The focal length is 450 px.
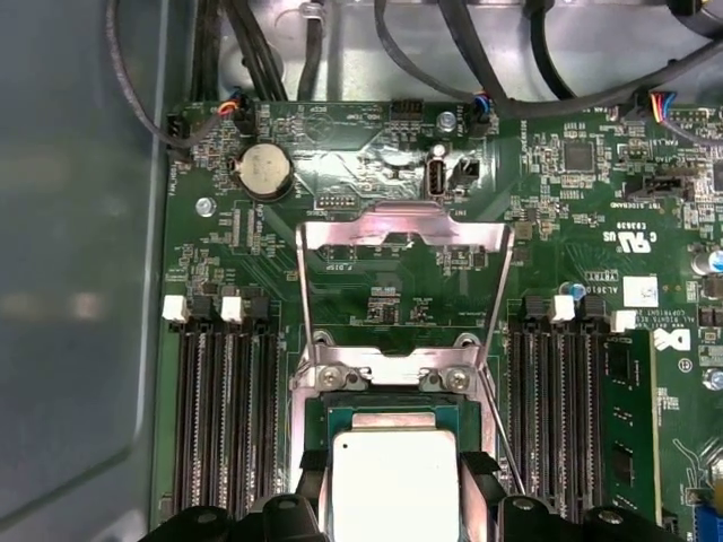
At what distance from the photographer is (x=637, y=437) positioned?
141 millimetres

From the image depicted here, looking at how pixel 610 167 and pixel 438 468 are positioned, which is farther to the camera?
pixel 610 167

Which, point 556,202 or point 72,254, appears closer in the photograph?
point 72,254

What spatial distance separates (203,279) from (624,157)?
0.563ft

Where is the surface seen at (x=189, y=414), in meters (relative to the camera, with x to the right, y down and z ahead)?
(-0.065, 0.052, 0.166)

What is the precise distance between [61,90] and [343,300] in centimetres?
10.9

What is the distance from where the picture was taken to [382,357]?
0.533 ft

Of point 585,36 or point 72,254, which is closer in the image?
point 72,254

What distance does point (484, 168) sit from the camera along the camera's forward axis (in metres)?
0.175

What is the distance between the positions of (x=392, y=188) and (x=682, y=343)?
12.5cm

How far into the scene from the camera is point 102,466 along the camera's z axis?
14.0cm

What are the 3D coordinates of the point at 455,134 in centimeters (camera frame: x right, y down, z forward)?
(3.7, -5.6, 17.7)

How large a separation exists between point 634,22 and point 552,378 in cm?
16.0

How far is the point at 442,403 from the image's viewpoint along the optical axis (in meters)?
0.153

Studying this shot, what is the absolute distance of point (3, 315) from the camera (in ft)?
0.337

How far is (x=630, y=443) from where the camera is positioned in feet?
0.472

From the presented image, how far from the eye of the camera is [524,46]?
0.630 ft
